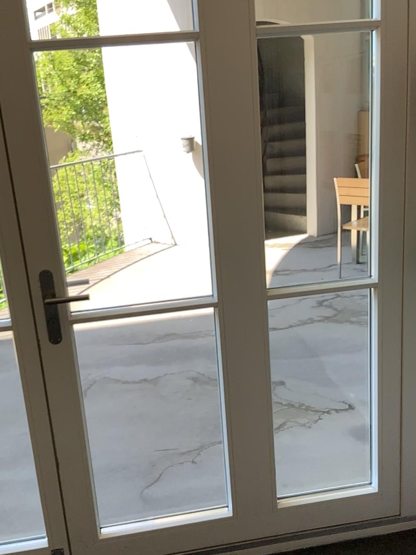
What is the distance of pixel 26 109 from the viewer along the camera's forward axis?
184 centimetres

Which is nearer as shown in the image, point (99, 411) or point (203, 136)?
point (203, 136)

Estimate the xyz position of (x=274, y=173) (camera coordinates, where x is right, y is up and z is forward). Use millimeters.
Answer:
(410, 647, 4075)

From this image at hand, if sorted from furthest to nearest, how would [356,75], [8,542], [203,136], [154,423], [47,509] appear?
[154,423]
[356,75]
[8,542]
[47,509]
[203,136]

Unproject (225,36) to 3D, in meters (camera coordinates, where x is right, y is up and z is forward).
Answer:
(0.05, 0.67, 1.84)

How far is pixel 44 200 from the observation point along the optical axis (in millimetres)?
1915

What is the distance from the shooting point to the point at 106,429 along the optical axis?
314 centimetres

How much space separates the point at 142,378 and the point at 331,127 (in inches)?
67.7

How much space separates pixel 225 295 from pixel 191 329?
240 cm

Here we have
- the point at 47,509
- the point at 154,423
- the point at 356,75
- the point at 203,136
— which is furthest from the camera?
the point at 154,423

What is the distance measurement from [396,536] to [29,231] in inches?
64.9

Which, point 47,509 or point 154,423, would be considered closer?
point 47,509

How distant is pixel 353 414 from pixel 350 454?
38cm

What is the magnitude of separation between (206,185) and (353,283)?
144 centimetres

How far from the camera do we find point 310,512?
2.31 metres

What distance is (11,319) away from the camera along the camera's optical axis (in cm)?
199

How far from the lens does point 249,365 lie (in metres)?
2.11

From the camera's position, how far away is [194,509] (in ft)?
8.14

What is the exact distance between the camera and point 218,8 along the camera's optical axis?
1.82 metres

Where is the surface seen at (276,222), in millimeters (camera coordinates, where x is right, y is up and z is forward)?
(442, 354, 4197)

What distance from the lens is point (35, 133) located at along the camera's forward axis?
6.18 ft

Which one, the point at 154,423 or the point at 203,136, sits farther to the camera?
the point at 154,423

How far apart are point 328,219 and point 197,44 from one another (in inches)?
74.6
